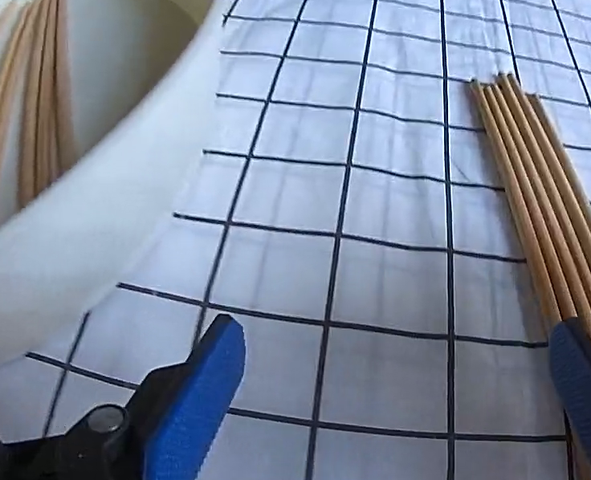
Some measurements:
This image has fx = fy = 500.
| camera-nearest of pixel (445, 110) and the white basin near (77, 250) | the white basin near (77, 250) |
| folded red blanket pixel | not in frame |
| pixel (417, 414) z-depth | 16.6 cm |
